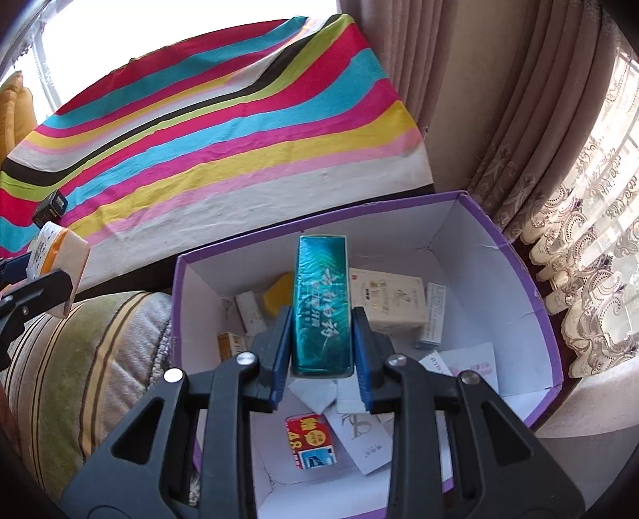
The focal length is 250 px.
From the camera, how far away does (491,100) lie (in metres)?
0.562

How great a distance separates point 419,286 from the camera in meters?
0.242

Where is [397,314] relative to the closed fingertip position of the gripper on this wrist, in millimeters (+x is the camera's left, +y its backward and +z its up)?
(-68, -87, -25)

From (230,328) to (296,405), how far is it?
0.117m

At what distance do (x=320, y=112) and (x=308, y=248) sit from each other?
28.6cm

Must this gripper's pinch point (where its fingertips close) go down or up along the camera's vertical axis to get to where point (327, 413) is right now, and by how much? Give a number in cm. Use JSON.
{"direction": "down", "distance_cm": 11.6}

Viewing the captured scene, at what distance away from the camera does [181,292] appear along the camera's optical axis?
0.179 metres

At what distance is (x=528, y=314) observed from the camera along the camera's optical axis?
0.176 m

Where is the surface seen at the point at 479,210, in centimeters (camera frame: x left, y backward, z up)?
(-16.3, -21.6, 4.0)

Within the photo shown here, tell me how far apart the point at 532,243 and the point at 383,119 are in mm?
939

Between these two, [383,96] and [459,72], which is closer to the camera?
[383,96]

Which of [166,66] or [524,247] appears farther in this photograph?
[524,247]

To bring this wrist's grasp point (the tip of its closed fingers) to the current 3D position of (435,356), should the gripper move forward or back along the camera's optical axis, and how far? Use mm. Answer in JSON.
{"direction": "forward", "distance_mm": 53}

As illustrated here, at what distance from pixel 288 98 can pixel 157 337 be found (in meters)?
0.391

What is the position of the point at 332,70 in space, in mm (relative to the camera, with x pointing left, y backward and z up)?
(-16, -317, 283)

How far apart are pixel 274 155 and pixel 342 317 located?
0.745ft

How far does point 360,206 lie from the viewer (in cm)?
21.4

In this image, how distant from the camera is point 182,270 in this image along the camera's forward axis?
0.186 meters

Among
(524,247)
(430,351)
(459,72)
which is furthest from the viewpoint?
(524,247)

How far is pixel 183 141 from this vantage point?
0.302m

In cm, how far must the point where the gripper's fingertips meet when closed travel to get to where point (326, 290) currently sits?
2.5

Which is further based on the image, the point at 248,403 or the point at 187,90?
the point at 187,90

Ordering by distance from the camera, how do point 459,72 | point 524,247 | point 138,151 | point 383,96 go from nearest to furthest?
point 383,96 < point 138,151 < point 459,72 < point 524,247

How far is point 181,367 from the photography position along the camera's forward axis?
5.67 inches

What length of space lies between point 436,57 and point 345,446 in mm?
736

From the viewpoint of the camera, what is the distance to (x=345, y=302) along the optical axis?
0.109 m

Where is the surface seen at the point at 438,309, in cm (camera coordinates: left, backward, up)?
(-12.7, -24.4, -6.7)
